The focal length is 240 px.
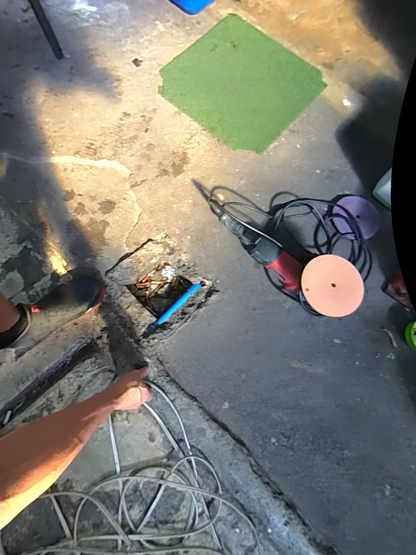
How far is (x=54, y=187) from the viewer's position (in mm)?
762

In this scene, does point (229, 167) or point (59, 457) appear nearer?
point (59, 457)

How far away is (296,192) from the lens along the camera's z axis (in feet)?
2.582

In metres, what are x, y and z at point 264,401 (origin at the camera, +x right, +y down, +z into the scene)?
(0.148, 0.324, 0.634)

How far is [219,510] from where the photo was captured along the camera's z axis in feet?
1.874

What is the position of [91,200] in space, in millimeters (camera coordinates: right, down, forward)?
(-365, -242, 758)

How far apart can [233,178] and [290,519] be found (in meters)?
0.913

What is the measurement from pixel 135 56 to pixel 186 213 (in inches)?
25.06

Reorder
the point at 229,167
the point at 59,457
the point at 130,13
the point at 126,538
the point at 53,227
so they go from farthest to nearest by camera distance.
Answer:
the point at 130,13
the point at 229,167
the point at 53,227
the point at 126,538
the point at 59,457

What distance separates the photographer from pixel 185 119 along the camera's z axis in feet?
2.734

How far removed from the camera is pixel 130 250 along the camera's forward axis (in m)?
0.725

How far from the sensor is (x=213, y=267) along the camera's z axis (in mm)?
722

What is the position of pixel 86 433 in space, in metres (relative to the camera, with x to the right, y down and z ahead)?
(-0.184, 0.236, 0.367)

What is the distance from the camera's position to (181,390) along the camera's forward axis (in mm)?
626

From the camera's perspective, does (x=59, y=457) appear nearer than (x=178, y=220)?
Yes

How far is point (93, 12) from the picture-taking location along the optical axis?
903 millimetres

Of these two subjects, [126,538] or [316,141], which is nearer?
[126,538]

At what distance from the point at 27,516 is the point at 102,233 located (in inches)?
28.22

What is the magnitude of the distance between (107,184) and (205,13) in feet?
2.655

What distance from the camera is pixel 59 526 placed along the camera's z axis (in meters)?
0.561

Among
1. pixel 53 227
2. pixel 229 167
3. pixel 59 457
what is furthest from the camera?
pixel 229 167

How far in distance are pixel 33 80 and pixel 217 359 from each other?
1089 mm

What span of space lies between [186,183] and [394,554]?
3.556 feet
